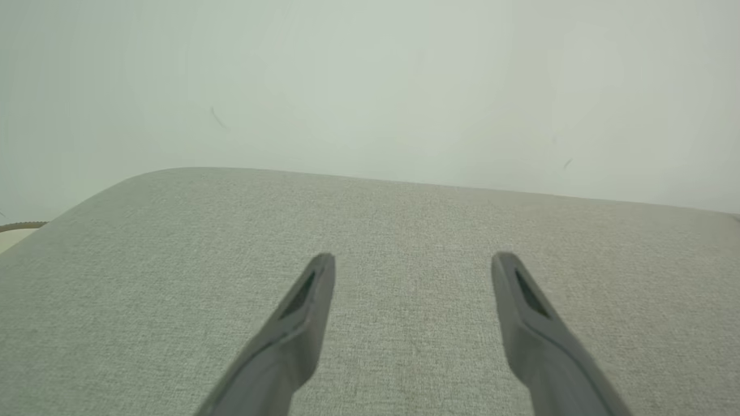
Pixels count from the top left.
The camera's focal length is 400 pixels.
The depth of the spot at pixel (184, 40) is five hundred sixty-nine millimetres.
The spot at pixel (574, 63) and the spot at pixel (184, 40) sit about five hundred forty-two millimetres from each other.
Of the spot at pixel (240, 189) and the spot at pixel (191, 360), the one farther from the camera is the spot at pixel (240, 189).
